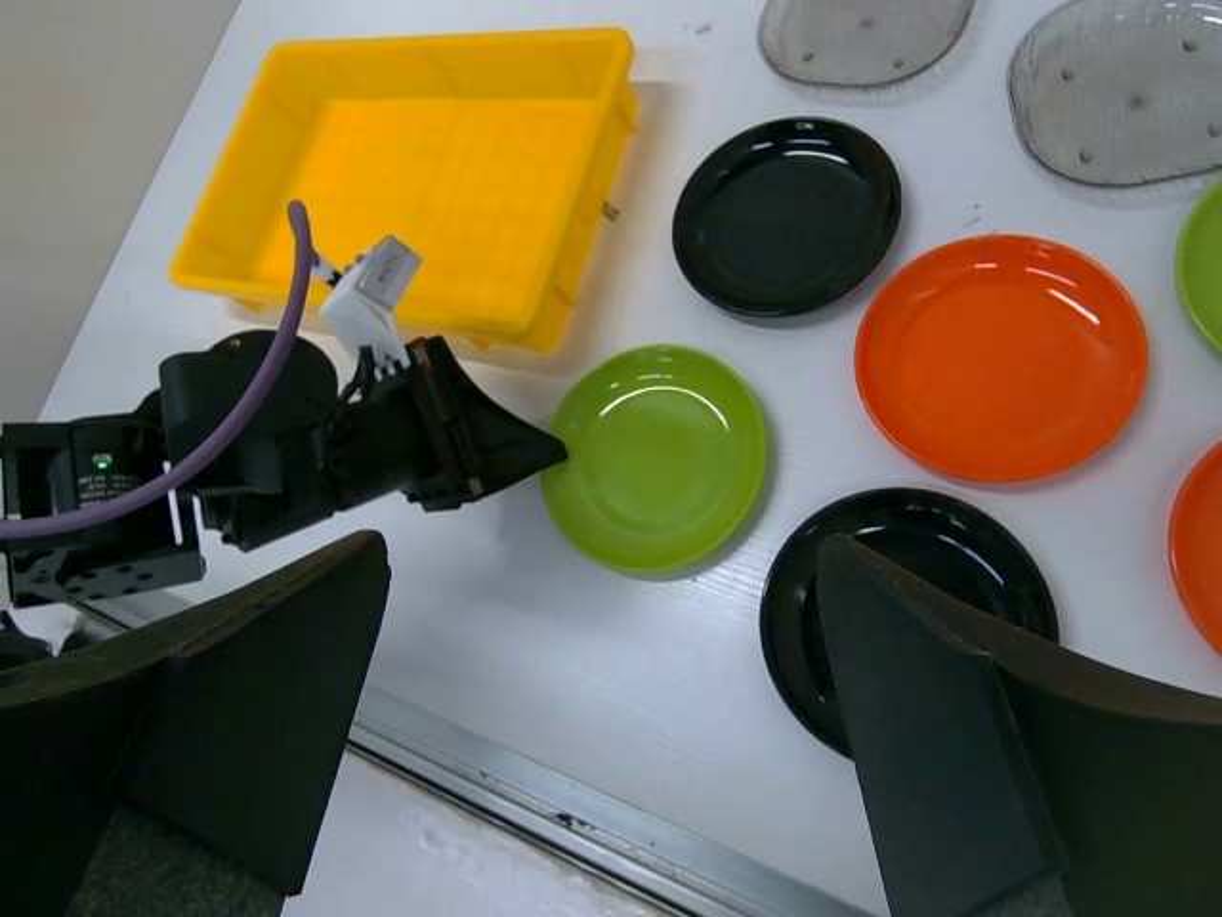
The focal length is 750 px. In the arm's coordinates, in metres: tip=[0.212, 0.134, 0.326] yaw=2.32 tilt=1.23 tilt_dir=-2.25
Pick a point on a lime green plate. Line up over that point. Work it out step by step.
Lime green plate: pixel (655, 455)
Going straight down, the gripper lands at: (820, 655)
Error right in the image ≈ -0.094 m
Error up in the image ≈ 0.127 m
Image right, in the arm's axes = (cos(yaw), sin(yaw)) = (cos(2.32), sin(2.32)) = (-0.681, 0.732)
Image up, in the arm's axes = (-sin(yaw), cos(yaw)) = (-0.732, -0.681)
Move = error right × image right + error up × image up = -0.094 × (-0.681, 0.732) + 0.127 × (-0.732, -0.681) = (-0.029, -0.155) m
Goal = tip + move = (0.212, 0.134) + (-0.029, -0.155) = (0.183, -0.021) m
Length of the move = √((-0.029)² + (-0.155)²) = 0.158 m
Lined up already (within 0.02 m)? 0.158 ≥ 0.02, so no
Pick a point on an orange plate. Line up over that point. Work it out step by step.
Orange plate: pixel (1001, 356)
Going straight down, the gripper lands at: (820, 655)
Error right in the image ≈ 0.116 m
Error up in the image ≈ 0.166 m
Image right, in the arm's axes = (cos(yaw), sin(yaw)) = (cos(2.32), sin(2.32)) = (-0.681, 0.732)
Image up, in the arm's axes = (-sin(yaw), cos(yaw)) = (-0.732, -0.681)
Move = error right × image right + error up × image up = 0.116 × (-0.681, 0.732) + 0.166 × (-0.732, -0.681) = (-0.201, -0.028) m
Goal = tip + move = (0.212, 0.134) + (-0.201, -0.028) = (0.011, 0.106) m
Length of the move = √((-0.201)² + (-0.028)²) = 0.203 m
Lined up already (within 0.02 m)? 0.203 ≥ 0.02, so no
